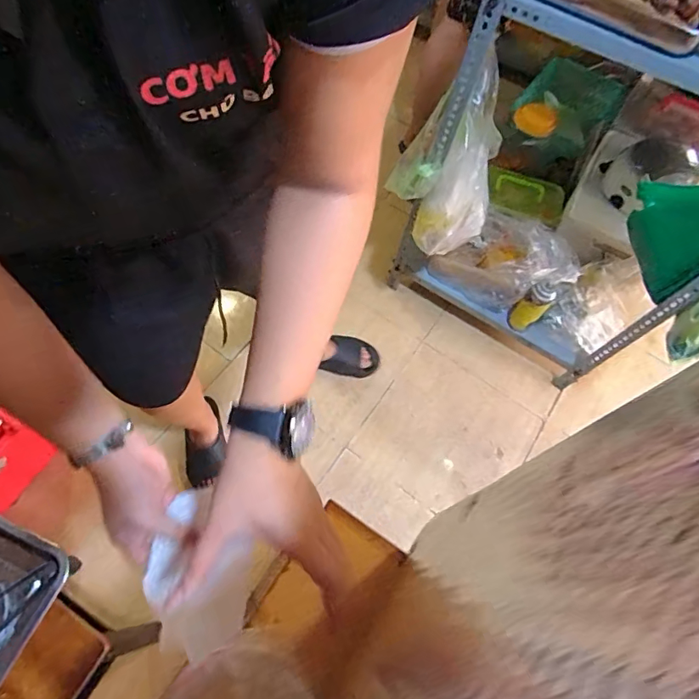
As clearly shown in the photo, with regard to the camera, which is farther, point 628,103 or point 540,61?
point 540,61

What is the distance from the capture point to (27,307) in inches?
15.42

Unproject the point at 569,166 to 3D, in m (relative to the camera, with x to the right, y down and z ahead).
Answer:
(0.645, -0.540, 1.406)

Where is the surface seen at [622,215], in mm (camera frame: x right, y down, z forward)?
(704, -350, 1248)

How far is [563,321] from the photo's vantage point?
1303 mm

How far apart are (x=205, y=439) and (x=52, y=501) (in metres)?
0.437

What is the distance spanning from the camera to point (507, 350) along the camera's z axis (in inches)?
56.41

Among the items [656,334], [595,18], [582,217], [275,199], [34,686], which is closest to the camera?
[275,199]

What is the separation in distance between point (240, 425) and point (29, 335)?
19.6 centimetres

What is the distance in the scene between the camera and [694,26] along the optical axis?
0.644m

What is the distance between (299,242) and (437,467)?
3.310ft

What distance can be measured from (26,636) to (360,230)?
729 mm

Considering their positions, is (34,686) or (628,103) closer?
(34,686)

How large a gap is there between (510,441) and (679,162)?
33.72 inches

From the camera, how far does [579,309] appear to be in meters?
1.309

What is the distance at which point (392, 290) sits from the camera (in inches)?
57.76

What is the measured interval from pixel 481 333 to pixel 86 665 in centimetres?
119.0

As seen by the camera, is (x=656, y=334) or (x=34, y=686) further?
(x=656, y=334)

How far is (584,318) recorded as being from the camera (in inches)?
51.48

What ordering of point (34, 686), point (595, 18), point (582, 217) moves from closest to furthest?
point (34, 686) < point (595, 18) < point (582, 217)

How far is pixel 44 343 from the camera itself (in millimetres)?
395

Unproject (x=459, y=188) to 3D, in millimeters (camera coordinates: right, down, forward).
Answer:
(230, -338, 992)

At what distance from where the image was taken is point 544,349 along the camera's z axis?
134.8 cm
